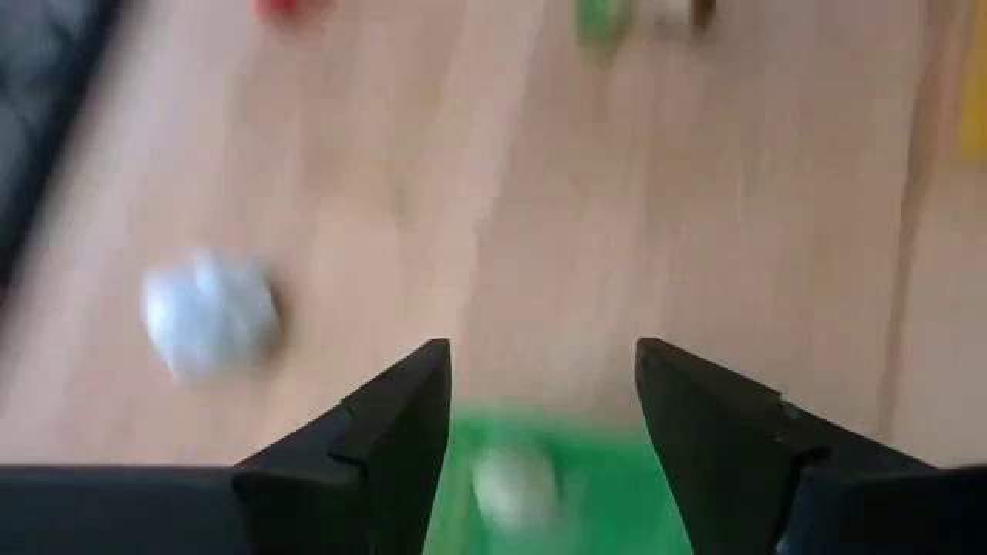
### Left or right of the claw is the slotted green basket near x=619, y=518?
It's right for the slotted green basket near x=619, y=518.

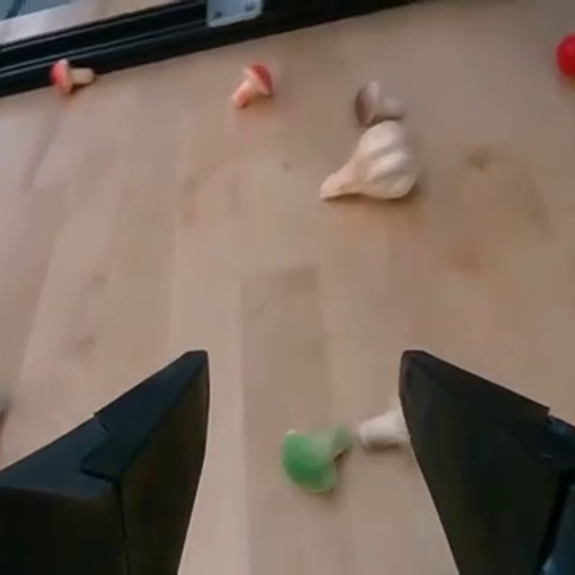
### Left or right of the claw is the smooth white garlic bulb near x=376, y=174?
It's right for the smooth white garlic bulb near x=376, y=174.

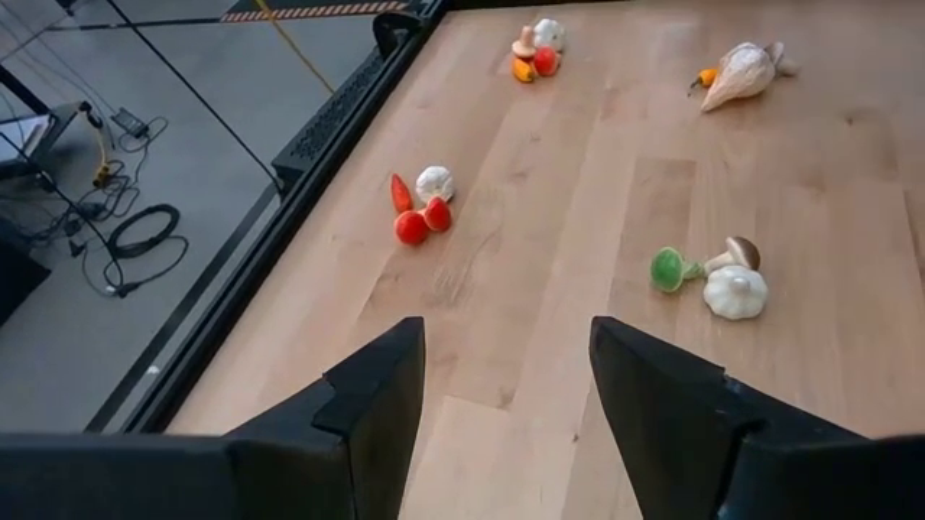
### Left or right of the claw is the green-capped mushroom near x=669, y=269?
It's right for the green-capped mushroom near x=669, y=269.

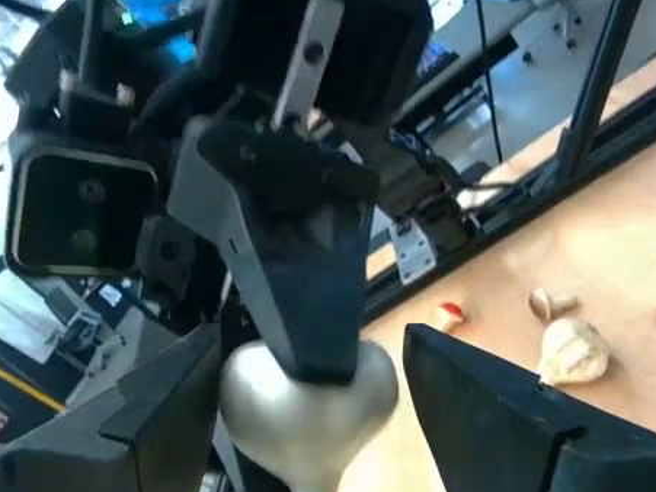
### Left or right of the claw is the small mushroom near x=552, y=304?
It's right for the small mushroom near x=552, y=304.

